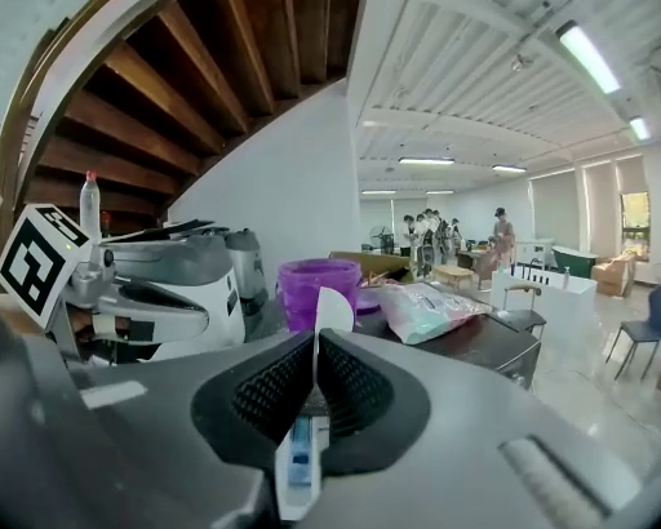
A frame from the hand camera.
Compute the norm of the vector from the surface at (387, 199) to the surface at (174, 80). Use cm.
They're about 486.6 centimeters apart.
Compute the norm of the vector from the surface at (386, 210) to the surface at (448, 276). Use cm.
They're about 221.0 centimeters apart.
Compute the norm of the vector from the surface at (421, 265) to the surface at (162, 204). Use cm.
They're about 493.6 centimeters apart.
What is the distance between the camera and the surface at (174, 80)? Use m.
Roughly 0.553 meters.
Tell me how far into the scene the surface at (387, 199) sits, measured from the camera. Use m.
It's roughly 4.771 meters from the lens.
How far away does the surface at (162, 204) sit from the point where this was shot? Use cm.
134.9 centimeters.
